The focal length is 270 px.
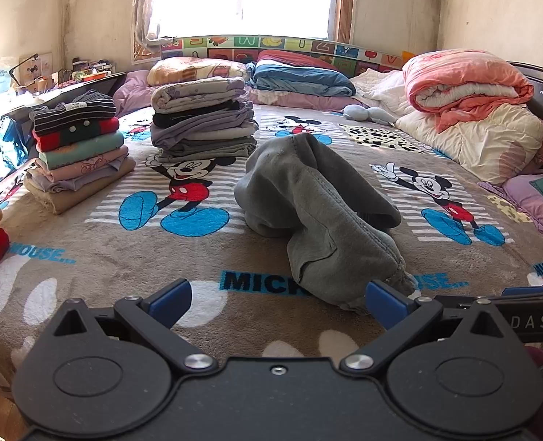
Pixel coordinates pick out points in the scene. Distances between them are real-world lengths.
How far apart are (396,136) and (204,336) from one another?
3.405ft

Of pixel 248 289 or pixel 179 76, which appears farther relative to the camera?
pixel 179 76

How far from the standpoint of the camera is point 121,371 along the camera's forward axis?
51 mm

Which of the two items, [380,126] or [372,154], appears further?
[380,126]

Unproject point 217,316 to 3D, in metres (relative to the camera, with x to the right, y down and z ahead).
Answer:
(-0.062, 0.108, 0.290)

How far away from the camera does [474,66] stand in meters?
0.722

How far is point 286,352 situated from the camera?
260mm

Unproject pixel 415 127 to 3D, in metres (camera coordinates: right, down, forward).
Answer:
(0.619, -0.403, 1.007)

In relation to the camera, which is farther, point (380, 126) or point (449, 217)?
point (380, 126)

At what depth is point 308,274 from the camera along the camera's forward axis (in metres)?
0.309

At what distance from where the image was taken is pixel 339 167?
0.334 metres

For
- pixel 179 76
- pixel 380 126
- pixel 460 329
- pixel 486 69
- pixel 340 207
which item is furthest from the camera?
pixel 179 76

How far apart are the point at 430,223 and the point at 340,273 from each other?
0.321 m

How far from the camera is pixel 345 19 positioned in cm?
145.0

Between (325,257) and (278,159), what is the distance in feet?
0.411

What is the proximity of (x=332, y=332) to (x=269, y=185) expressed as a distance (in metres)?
0.193

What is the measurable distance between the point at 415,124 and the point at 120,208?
1.137 m

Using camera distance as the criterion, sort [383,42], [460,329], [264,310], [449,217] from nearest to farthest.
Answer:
1. [460,329]
2. [264,310]
3. [449,217]
4. [383,42]

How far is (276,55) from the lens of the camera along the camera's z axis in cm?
147.6

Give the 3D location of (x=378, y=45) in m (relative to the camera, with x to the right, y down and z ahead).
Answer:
(0.765, -1.264, 1.547)

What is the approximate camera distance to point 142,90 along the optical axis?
132.1cm

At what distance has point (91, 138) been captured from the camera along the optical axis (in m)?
0.462

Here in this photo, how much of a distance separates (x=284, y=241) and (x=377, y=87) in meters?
1.349
